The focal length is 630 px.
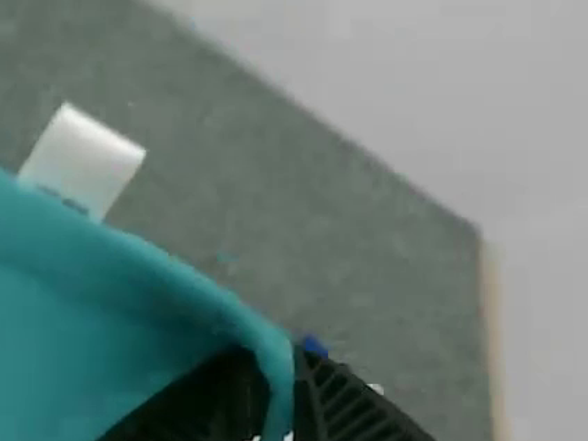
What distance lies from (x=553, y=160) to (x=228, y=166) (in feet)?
1.16

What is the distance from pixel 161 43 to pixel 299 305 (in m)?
0.23

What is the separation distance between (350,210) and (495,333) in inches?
8.20

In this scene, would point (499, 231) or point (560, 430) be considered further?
point (499, 231)

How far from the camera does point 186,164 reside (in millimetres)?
455

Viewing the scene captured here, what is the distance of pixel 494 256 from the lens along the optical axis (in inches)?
26.73

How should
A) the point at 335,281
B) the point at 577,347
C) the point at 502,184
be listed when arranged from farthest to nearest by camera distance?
the point at 502,184
the point at 577,347
the point at 335,281

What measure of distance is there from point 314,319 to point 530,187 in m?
0.33

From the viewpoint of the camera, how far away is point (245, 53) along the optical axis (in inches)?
21.56

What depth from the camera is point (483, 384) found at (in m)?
0.57

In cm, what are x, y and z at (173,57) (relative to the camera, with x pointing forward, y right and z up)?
(49.1, -9.3, 12.5)

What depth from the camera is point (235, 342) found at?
12.7cm

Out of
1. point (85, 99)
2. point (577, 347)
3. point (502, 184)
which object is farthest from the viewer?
point (502, 184)

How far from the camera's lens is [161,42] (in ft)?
1.61

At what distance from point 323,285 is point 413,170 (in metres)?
0.21

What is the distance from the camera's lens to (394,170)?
624 millimetres

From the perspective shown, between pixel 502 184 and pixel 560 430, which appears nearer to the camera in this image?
pixel 560 430

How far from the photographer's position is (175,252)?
0.42 meters

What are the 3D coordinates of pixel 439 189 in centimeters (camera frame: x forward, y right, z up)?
(65.6, 15.4, 3.2)

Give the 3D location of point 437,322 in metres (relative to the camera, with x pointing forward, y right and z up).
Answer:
(0.565, 0.131, -0.093)

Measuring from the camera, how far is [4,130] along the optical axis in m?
0.38

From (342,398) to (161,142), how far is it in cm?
36.5

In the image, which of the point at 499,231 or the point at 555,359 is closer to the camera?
the point at 555,359
